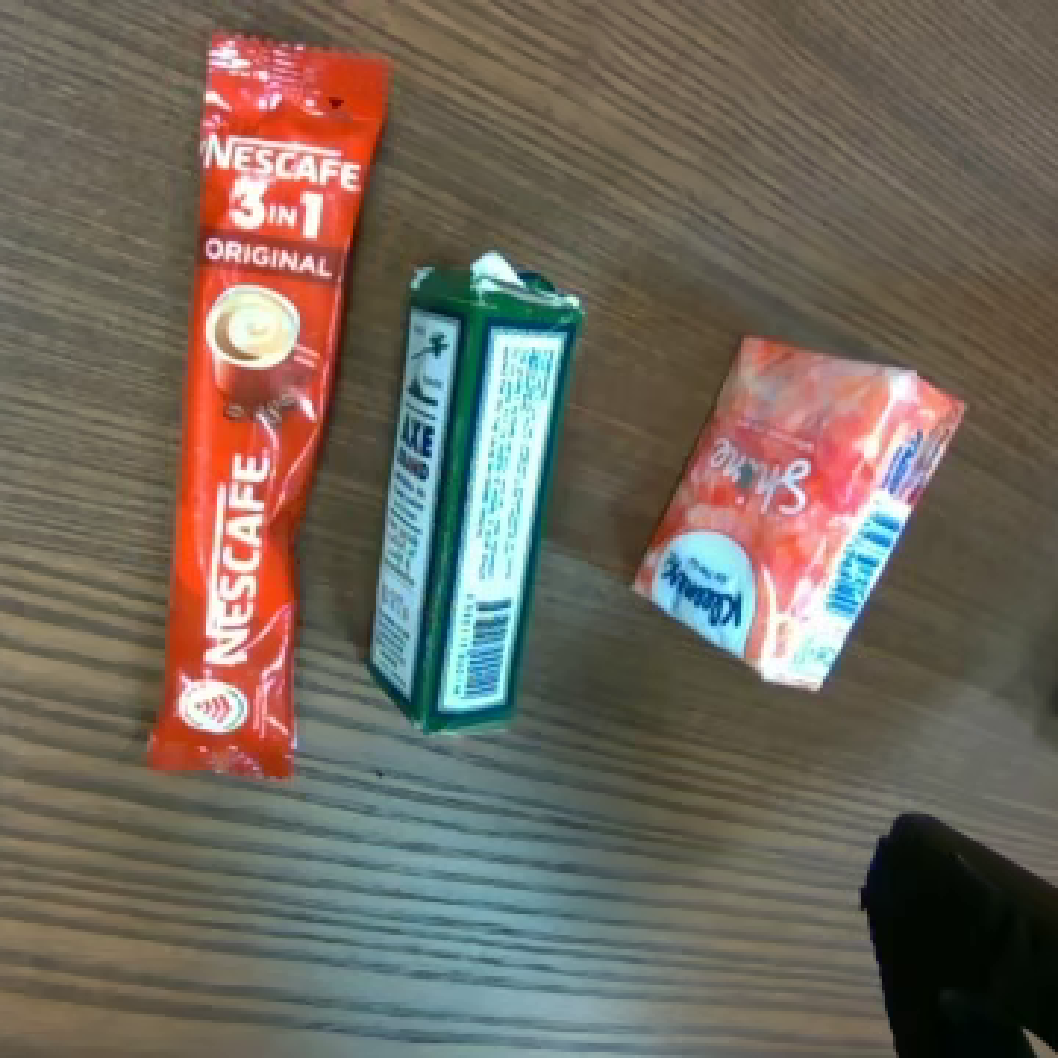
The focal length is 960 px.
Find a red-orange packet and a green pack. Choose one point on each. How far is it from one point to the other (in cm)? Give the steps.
Red-orange packet: at (292, 98), depth ≈ 17.8 cm
Green pack: at (495, 321), depth ≈ 18.1 cm
Gap in the image plane ≈ 5.6 cm
Depth gap = 18.1 − 17.8 = 0.3 cm
Total distance = √(gap in the image plane² + depth gap²) = √(5.6² + 0.3²) = 5.6 cm
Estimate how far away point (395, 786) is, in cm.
25.3
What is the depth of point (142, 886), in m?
0.235
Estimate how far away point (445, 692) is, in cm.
20.6
